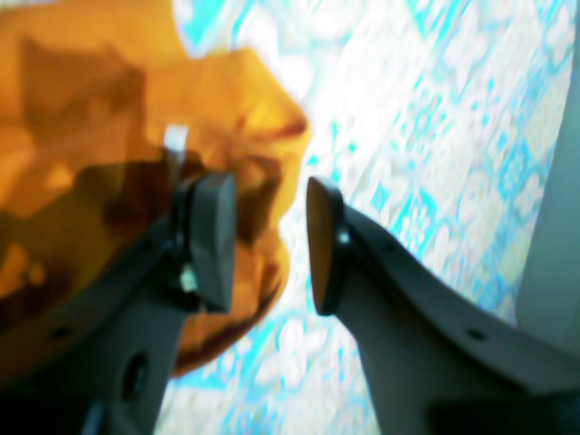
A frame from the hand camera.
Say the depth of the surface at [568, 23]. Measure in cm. Close to 51.7 cm.
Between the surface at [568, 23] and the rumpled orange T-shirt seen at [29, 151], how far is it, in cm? Estimated: 69.7 cm.
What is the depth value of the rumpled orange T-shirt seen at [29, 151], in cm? I'd estimate 14.6 cm.
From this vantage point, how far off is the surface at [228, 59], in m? Roughly 0.202 m from the viewpoint.
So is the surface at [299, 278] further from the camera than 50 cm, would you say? Nope
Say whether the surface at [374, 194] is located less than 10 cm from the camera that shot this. Nope
